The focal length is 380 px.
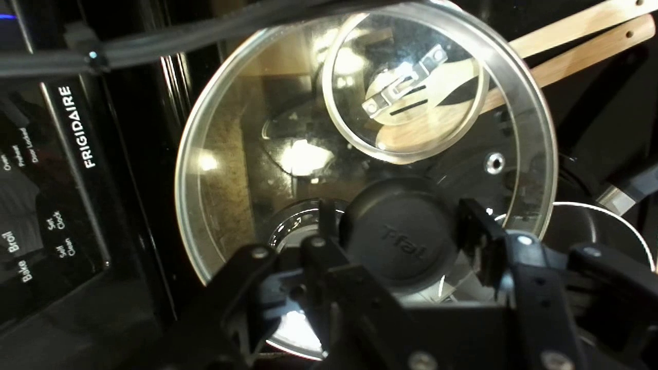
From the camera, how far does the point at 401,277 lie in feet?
0.480

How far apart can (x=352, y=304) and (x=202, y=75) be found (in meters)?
0.409

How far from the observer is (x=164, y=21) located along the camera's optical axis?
40.7 centimetres

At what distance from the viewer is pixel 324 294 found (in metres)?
0.103

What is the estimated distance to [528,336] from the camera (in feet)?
0.249

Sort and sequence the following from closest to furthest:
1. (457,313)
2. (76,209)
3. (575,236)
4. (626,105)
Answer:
1. (457,313)
2. (76,209)
3. (626,105)
4. (575,236)

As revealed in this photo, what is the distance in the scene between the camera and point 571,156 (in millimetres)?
430

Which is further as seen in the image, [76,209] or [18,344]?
[76,209]

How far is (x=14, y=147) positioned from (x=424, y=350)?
0.300 m

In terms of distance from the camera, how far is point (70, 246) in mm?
289

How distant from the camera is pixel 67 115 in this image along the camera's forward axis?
0.928ft

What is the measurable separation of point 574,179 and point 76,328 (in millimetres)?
513

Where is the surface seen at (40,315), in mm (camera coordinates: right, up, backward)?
(-209, -93, -271)

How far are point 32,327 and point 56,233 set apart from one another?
0.066 metres

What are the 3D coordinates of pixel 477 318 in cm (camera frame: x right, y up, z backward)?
(3.6, -3.2, -9.2)

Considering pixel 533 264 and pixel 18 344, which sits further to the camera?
pixel 18 344

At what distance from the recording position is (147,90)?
412mm

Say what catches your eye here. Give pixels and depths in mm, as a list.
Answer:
- knob (403,236): 145 mm
